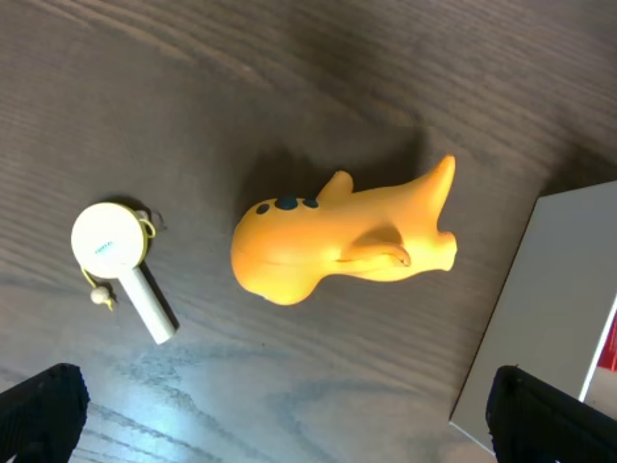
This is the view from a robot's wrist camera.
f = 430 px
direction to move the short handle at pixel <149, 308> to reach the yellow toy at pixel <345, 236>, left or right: right
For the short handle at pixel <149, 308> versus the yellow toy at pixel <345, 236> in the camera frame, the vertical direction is down.
